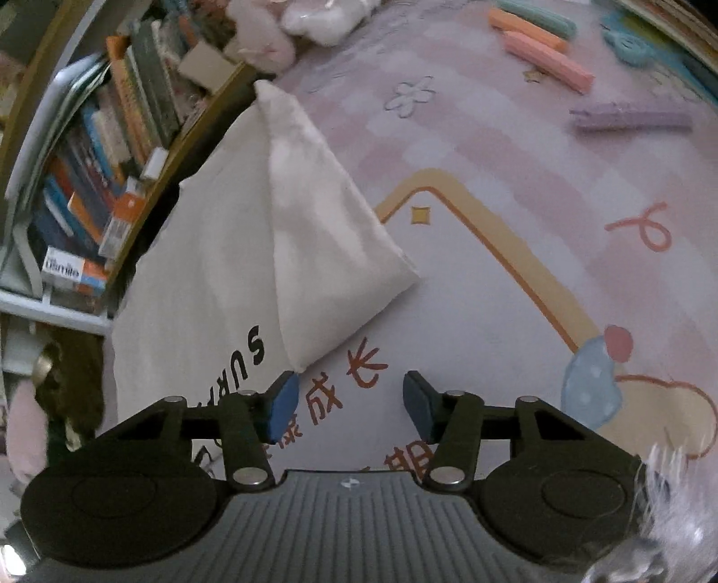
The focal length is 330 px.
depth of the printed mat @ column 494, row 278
0.148 metres.

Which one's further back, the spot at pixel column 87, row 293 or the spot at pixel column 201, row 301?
The spot at pixel column 87, row 293.

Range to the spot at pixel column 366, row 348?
0.184 metres.

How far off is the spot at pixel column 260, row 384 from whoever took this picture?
0.223 metres.

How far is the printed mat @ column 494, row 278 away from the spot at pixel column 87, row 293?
0.731 metres.

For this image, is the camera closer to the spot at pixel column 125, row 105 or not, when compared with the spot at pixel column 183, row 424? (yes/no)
No.

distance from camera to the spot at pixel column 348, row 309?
0.179 metres.

